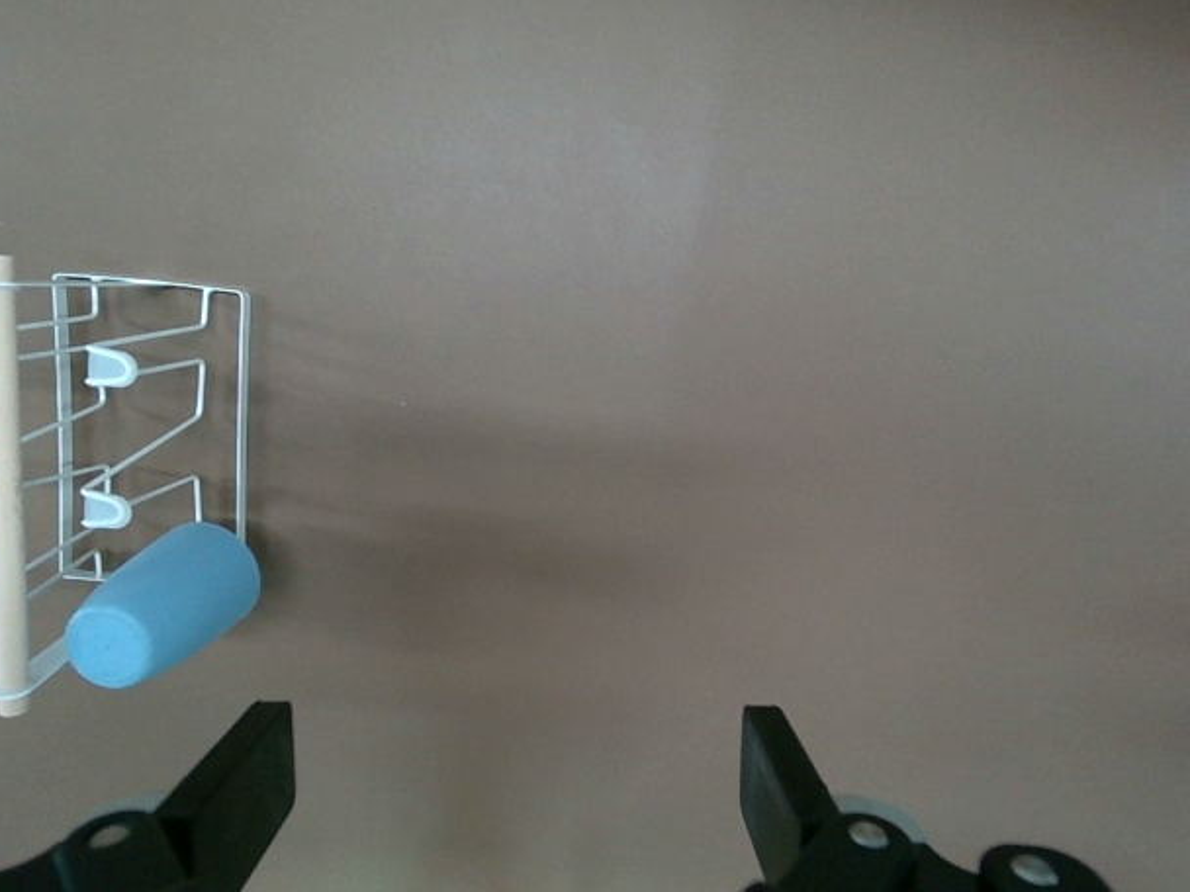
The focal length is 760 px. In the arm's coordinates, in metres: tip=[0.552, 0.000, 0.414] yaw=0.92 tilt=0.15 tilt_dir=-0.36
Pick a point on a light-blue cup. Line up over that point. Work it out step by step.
Light-blue cup: at (192, 583)
Spot straight below the gripper: (531, 389)
Error right in the image ≈ -0.218 m
Error up in the image ≈ -0.100 m
Image right, in the arm's axes = (cos(yaw), sin(yaw)) = (cos(0.92), sin(0.92)) = (0.606, 0.796)
Image up, in the arm's axes = (-sin(yaw), cos(yaw)) = (-0.796, 0.606)
Move = error right * image right + error up * image up = -0.218 * (0.606, 0.796) + (-0.100) * (-0.796, 0.606) = (-0.053, -0.234) m
Goal = tip + move = (0.552, 0.000) + (-0.053, -0.234) = (0.499, -0.234) m
Distance to move = sqrt((-0.053)^2 + (-0.234)^2) = 0.240 m
Lined up already (within 0.02 m)? 0.240 >= 0.02, so no
